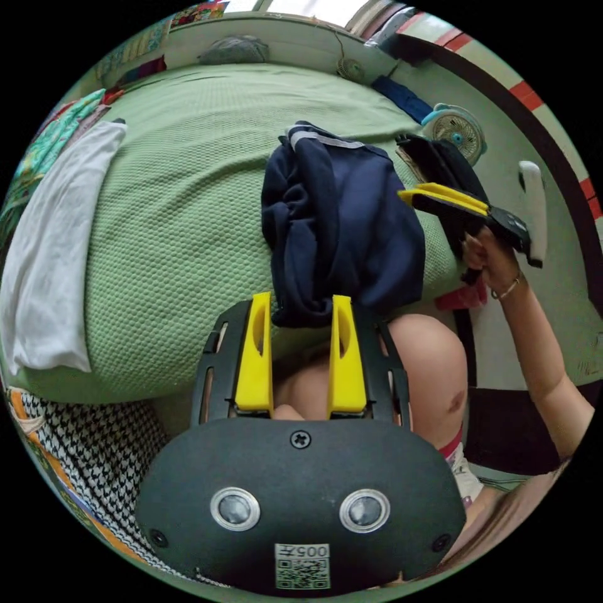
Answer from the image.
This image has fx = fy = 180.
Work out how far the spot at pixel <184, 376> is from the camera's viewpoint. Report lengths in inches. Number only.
7.0
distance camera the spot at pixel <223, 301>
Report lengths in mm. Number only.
186
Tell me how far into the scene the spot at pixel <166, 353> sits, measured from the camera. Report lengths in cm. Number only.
16.2
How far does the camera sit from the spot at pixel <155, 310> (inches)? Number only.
6.1
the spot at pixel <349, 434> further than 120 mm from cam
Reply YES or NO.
NO
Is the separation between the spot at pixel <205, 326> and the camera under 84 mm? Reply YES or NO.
NO
